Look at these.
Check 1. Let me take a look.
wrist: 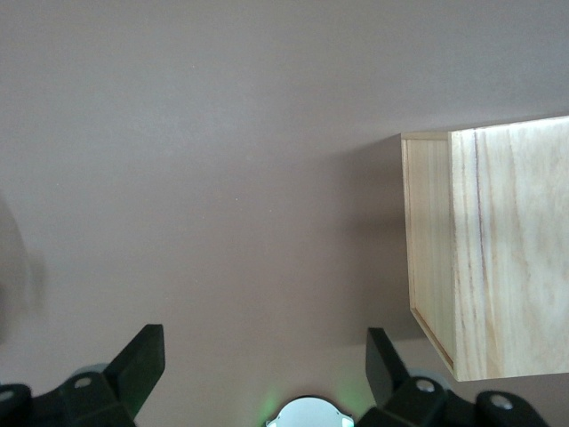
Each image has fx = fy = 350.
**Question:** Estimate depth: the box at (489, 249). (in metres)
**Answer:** 0.433

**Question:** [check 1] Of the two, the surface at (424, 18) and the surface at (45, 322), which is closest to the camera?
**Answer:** surface at (424, 18)

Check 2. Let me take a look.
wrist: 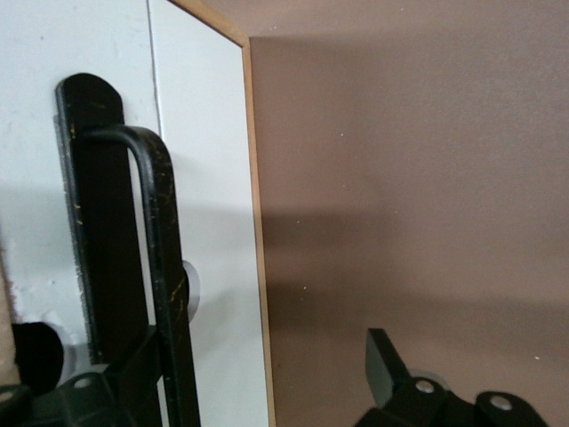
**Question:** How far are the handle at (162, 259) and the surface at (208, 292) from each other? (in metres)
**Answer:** 0.098

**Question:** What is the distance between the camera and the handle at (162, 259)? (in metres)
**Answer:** 0.129

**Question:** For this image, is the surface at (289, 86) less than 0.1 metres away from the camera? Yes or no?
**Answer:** No

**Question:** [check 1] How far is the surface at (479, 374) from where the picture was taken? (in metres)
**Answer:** 0.475

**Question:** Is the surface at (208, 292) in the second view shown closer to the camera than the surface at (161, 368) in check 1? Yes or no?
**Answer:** No

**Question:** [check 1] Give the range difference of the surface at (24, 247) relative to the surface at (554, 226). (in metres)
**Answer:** 0.260

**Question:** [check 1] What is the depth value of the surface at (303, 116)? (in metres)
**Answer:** 0.611

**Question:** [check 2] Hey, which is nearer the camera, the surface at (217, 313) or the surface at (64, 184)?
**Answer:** surface at (64, 184)

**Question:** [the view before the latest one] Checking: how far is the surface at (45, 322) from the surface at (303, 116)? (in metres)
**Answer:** 0.679

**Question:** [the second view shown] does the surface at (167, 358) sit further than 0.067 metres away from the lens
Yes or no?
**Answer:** Yes

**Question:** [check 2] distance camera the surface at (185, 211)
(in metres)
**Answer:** 0.200

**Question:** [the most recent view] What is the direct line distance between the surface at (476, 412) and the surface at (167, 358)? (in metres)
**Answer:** 0.108

